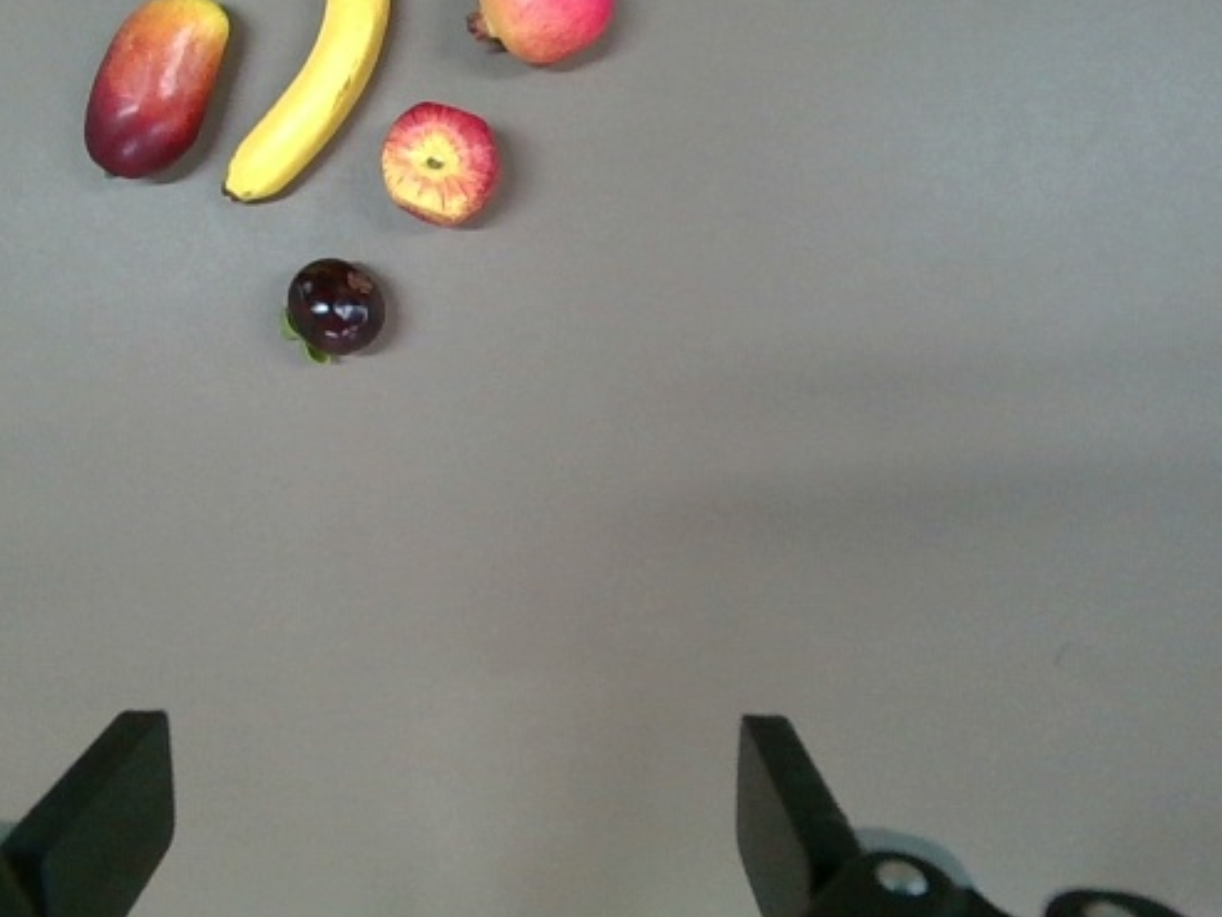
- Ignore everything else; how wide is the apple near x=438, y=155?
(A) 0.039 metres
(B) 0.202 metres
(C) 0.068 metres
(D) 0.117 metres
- (C) 0.068 metres
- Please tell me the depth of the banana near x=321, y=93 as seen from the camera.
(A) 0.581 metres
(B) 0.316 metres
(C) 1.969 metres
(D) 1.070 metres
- (A) 0.581 metres
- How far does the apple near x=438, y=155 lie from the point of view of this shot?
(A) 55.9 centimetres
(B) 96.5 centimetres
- (A) 55.9 centimetres
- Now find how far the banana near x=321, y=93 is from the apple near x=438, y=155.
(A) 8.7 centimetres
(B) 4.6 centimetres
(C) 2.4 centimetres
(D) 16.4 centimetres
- (A) 8.7 centimetres
